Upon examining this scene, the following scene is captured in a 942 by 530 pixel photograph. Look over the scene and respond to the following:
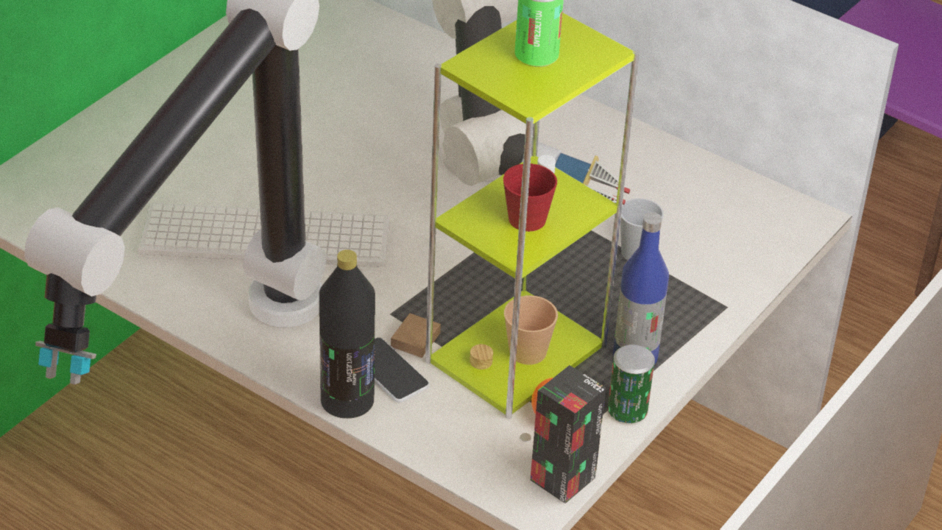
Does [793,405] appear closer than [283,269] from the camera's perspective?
No

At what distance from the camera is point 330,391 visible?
3.253 meters

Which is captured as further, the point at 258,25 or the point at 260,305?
the point at 260,305

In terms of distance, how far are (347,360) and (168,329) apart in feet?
1.287

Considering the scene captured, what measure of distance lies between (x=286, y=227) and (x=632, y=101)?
62.5 cm

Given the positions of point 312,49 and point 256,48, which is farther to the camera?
point 312,49

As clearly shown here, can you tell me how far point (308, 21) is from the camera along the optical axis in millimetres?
3076

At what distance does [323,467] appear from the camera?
4068 millimetres

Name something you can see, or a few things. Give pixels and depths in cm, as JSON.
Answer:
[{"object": "phone", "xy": [396, 373], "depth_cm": 335.3}, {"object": "box", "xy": [567, 433], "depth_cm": 306.6}]

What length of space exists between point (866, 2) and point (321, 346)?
75.51 inches

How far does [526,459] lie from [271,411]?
1.074 meters

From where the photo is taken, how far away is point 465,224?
317.9 centimetres

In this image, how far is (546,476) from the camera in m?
3.159

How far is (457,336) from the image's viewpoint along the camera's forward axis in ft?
11.218

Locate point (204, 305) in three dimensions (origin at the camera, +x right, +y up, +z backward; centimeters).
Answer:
(-45.7, -7.0, -347.2)

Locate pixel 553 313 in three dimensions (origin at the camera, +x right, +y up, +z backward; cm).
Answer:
(13.6, -8.0, -335.8)

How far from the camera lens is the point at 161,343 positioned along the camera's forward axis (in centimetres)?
432.0

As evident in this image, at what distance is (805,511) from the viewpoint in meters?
3.271
